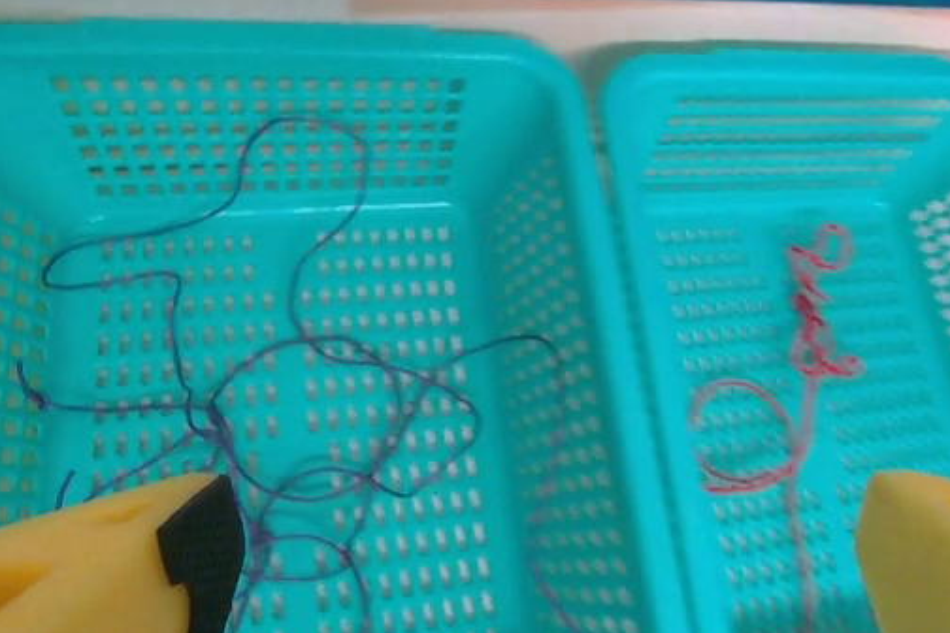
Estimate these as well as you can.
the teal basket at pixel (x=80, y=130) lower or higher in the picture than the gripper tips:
higher
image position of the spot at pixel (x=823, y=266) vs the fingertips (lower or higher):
higher
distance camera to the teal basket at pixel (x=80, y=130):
307 mm
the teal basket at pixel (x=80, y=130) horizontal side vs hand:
left
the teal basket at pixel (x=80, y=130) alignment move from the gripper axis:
194 mm to the left, then 22 mm down
